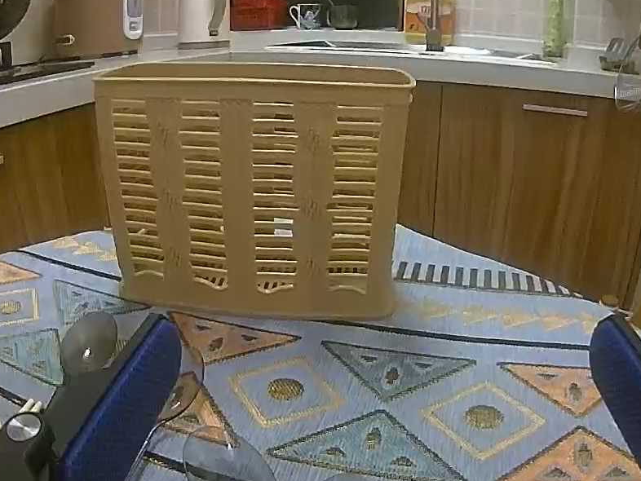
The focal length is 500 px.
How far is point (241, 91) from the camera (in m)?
0.254
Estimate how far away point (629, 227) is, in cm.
108.5
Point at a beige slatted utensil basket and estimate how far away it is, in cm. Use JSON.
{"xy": [253, 183], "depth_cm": 27.3}
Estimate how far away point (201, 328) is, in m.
0.283
